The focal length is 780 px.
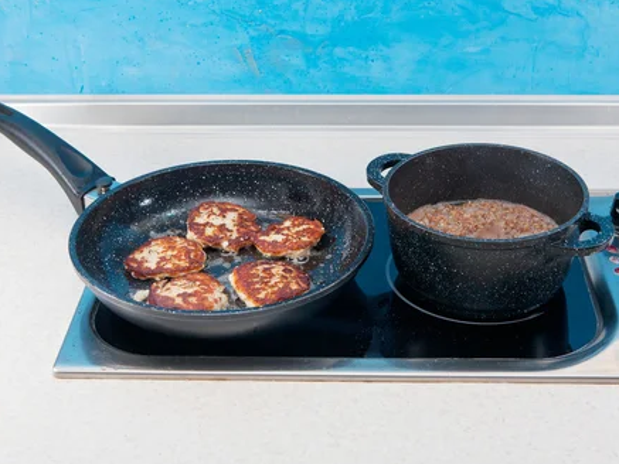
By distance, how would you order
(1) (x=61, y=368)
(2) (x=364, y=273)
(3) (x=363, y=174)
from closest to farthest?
(1) (x=61, y=368), (2) (x=364, y=273), (3) (x=363, y=174)

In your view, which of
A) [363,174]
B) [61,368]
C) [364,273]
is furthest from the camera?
[363,174]

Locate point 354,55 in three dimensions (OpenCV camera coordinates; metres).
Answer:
(0.08, -0.31, 1.37)

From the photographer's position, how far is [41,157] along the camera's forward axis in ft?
3.58

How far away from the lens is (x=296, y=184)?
1.13 meters

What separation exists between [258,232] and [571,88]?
672 mm

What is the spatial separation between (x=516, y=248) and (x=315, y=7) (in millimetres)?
680

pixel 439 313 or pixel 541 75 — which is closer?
pixel 439 313

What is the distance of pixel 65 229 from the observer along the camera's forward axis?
45.1 inches

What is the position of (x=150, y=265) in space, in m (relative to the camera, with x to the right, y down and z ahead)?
(-0.20, 0.04, 0.98)

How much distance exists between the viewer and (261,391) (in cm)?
83

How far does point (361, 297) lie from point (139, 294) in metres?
0.27

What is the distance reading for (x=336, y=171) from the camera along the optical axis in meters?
1.29

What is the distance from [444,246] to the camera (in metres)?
0.84

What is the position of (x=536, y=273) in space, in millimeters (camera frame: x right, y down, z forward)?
(248, 46, 846)

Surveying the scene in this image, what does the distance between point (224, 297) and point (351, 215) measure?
226 mm

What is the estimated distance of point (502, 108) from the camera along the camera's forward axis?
137cm

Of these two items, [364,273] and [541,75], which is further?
[541,75]

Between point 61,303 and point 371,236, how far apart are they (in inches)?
15.4

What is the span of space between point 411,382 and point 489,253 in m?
0.16

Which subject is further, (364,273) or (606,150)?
(606,150)

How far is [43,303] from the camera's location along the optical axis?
0.98m

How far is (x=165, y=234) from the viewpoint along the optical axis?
109 centimetres
